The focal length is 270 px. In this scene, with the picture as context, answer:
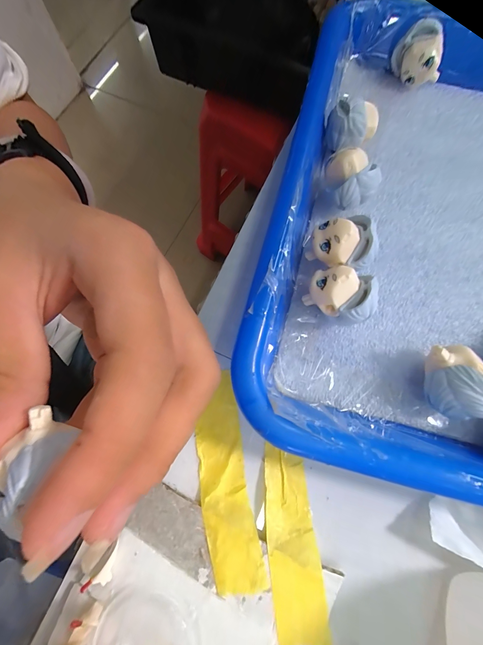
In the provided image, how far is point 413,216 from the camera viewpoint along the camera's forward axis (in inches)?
5.17

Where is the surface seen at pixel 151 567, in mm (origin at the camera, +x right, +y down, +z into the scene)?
(-34, 93, 101)

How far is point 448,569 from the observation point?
0.351 ft

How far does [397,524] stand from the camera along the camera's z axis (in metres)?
0.111

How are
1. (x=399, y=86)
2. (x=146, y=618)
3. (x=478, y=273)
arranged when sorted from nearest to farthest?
(x=146, y=618) → (x=478, y=273) → (x=399, y=86)

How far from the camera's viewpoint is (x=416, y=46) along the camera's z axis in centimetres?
14.3

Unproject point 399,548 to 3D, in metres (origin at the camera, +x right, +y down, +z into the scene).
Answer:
(0.065, 0.092, 0.109)

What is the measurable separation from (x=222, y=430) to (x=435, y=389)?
0.088 metres

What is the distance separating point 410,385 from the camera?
11.7 centimetres

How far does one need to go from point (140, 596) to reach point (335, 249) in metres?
0.152

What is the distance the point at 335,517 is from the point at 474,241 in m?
0.145

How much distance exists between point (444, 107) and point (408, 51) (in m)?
0.037

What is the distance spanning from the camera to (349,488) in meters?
0.114

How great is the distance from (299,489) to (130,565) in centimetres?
7.1

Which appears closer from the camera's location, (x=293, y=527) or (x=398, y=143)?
(x=293, y=527)

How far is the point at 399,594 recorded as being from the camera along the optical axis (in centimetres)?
10.4

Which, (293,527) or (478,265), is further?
(478,265)

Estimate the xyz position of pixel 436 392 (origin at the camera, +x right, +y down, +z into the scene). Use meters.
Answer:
(0.076, 0.027, 0.103)

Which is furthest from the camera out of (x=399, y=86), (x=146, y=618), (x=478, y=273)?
(x=399, y=86)

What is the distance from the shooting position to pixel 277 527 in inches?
4.23

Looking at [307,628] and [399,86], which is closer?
[307,628]

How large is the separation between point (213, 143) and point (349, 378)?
61.7cm

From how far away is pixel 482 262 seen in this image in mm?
131
